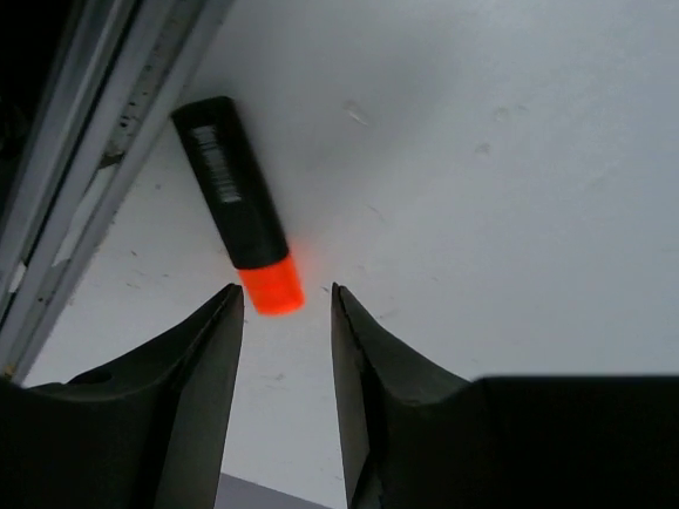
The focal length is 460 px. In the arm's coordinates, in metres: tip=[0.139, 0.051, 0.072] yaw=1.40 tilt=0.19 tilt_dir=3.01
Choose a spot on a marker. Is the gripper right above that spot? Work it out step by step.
Marker: pixel (209, 126)
Going straight down, the gripper lands at: (292, 186)
Gap right in the image ~ -0.030 m
Gap up in the image ~ 0.033 m
Image right, in the arm's axes = (cos(yaw), sin(yaw)) = (cos(1.40), sin(1.40)) = (0.170, 0.985)
Image up, in the arm's axes = (-sin(yaw), cos(yaw)) = (-0.985, 0.170)
Move = gap right * image right + gap up * image up = -0.030 * (0.170, 0.985) + 0.033 * (-0.985, 0.170) = (-0.038, -0.024) m
Goal = tip + move = (0.139, 0.051) + (-0.038, -0.024) = (0.101, 0.027) m
Length of the move = sqrt((-0.038)**2 + (-0.024)**2) = 0.045 m
Lined up (within 0.02 m)? 0.045 >= 0.02, so no
